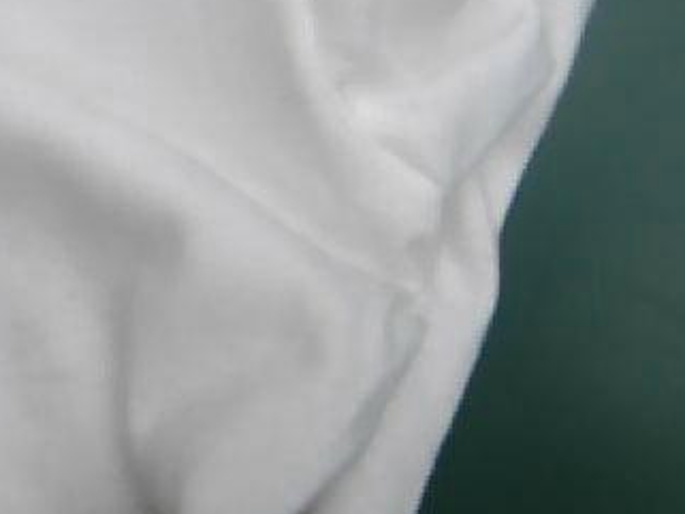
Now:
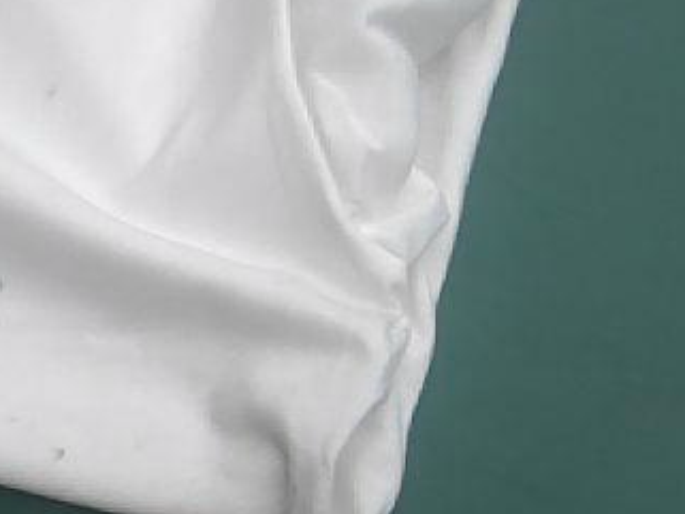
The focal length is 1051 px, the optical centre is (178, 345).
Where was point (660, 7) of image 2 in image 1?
out of view
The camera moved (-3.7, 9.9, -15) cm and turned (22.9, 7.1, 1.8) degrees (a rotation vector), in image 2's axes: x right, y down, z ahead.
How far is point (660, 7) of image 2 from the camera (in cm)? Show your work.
Match in image 1: out of view, so can't triangulate
Depth ≈ 29.4 cm
